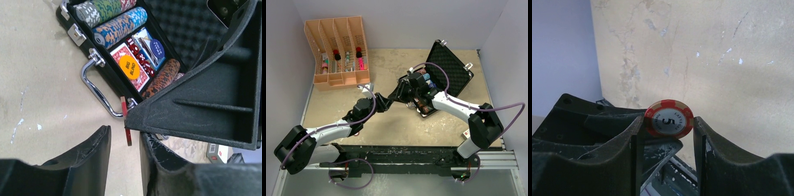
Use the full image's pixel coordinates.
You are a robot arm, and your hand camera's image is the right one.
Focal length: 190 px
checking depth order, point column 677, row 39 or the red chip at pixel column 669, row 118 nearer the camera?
red chip at pixel column 669, row 118
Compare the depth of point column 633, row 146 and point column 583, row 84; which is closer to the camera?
point column 633, row 146
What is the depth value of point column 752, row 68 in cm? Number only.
22.6
